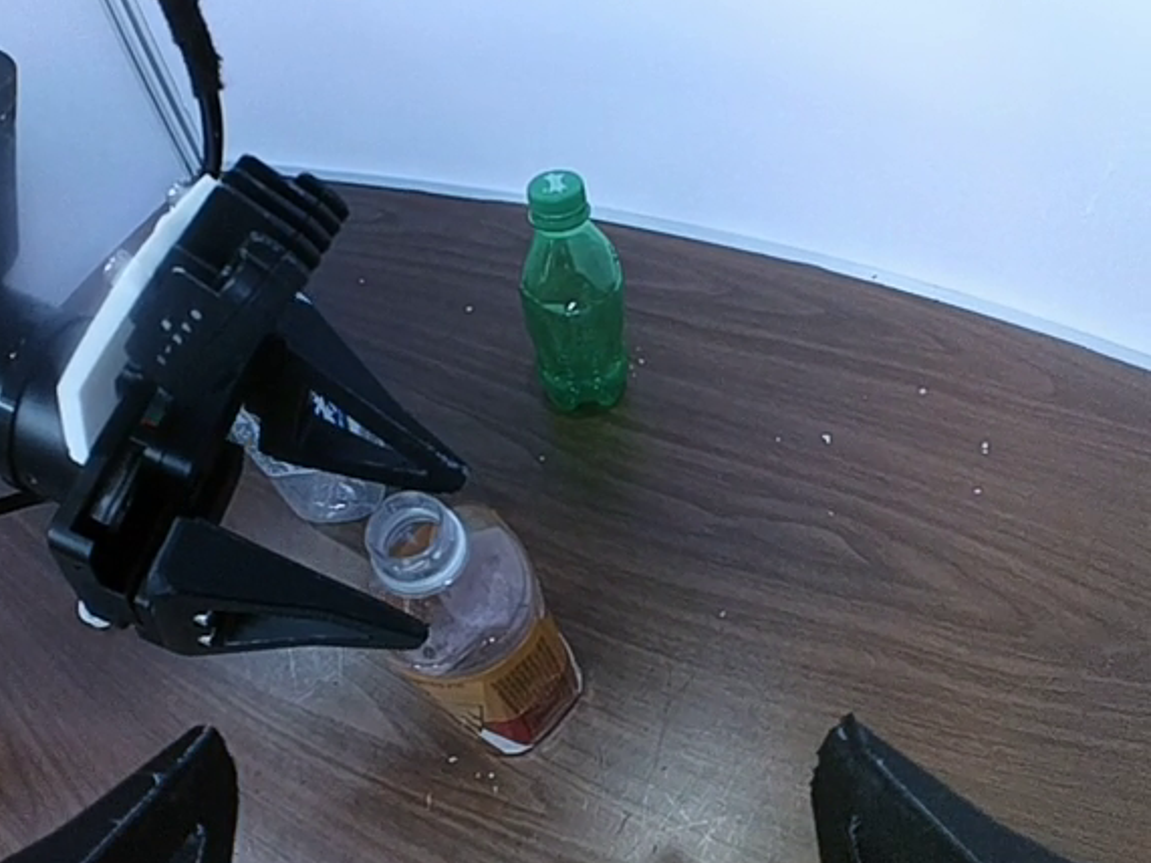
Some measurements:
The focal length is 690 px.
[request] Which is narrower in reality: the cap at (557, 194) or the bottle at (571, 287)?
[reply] cap
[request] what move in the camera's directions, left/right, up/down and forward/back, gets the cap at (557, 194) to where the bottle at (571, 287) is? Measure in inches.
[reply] 0.4 to the right, 1.6 down, 1.3 forward
